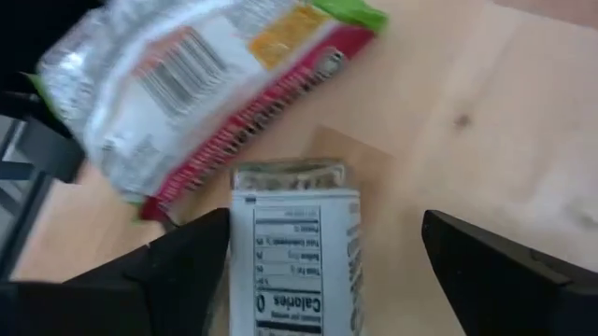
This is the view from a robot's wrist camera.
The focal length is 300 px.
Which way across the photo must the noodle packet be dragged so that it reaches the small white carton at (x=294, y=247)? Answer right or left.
Right.
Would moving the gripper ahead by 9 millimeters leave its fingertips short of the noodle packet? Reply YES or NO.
YES.
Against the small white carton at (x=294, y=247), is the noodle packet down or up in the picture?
Up.
